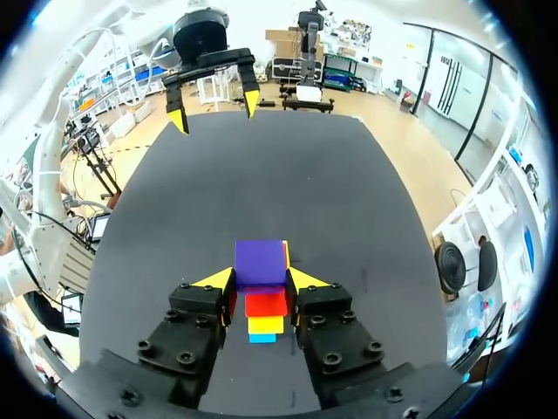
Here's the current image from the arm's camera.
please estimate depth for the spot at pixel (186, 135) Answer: 0.47 m
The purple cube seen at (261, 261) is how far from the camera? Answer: 0.10 m
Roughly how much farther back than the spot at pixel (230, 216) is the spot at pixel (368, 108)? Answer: 2.21 m
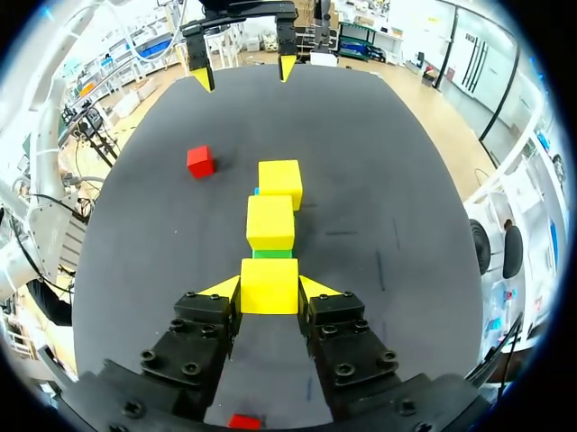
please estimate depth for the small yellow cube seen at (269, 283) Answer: 0.09 m
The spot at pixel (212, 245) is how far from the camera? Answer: 0.20 m
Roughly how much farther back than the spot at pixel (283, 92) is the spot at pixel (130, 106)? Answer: 1.45 m
